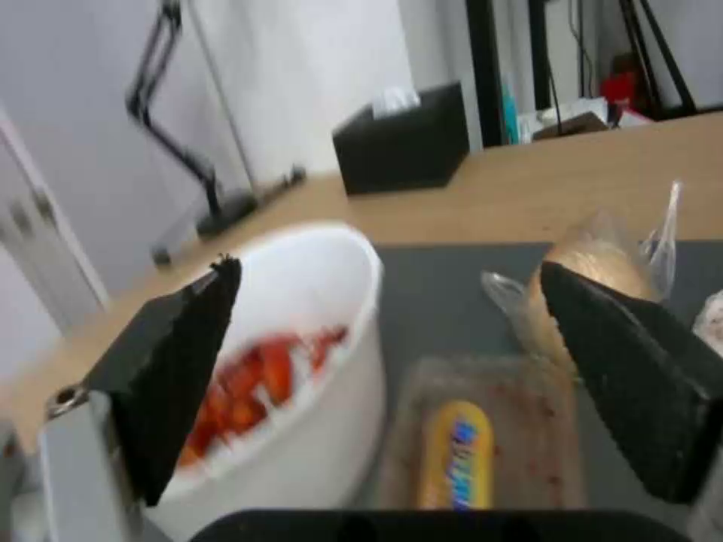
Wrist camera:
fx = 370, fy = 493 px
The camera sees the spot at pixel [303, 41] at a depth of 74.7 centimeters.
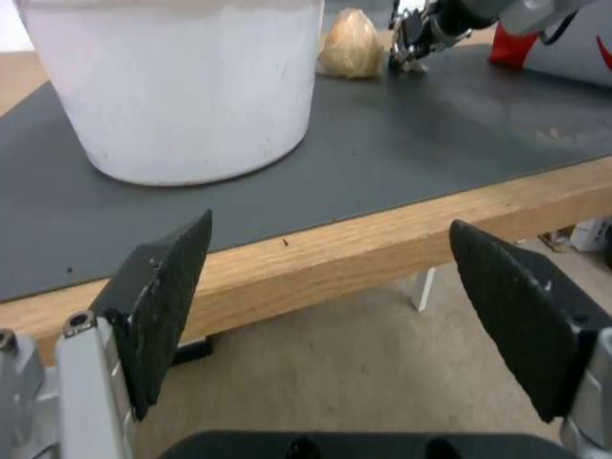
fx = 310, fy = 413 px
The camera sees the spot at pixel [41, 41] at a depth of 16.3 centimeters.
